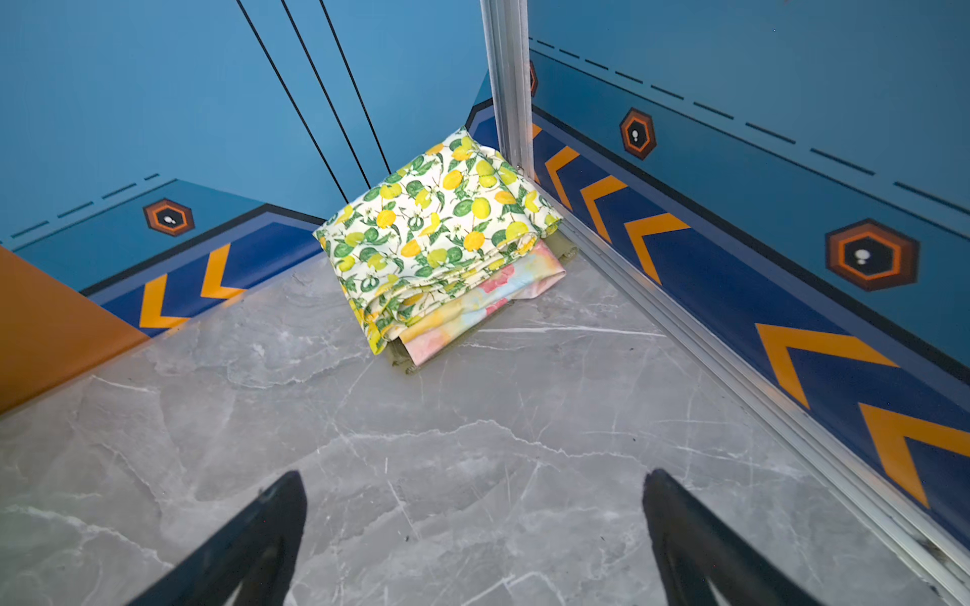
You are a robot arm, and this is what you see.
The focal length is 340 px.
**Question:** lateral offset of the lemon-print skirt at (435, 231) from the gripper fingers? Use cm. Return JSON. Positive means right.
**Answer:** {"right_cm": -3.7}

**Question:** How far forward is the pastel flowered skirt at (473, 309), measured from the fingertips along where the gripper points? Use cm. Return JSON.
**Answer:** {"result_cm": 22.8}

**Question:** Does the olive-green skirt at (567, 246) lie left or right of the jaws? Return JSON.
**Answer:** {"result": "right"}

